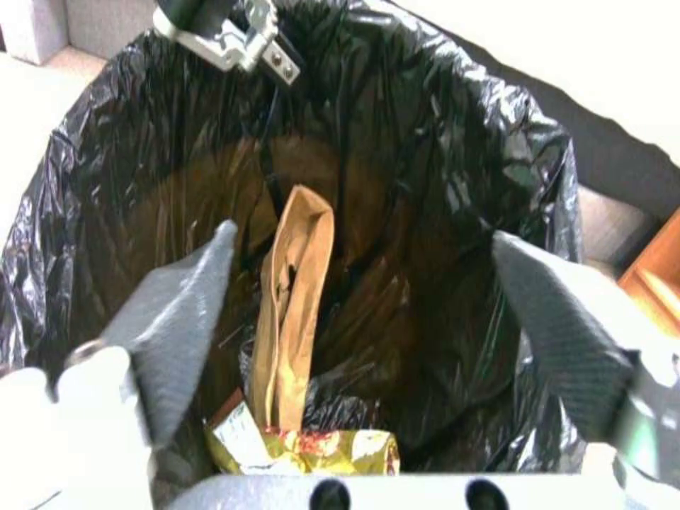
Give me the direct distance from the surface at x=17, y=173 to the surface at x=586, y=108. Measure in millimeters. My estimate is 1063 millimeters.
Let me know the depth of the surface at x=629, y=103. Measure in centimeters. Depth: 76.0 centimeters.
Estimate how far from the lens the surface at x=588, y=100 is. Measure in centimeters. Roughly 75.2 centimeters.
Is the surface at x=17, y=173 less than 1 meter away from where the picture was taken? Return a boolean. True
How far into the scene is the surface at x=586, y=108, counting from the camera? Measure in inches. Roughly 30.5 inches.
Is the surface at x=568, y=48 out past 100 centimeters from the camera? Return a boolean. False
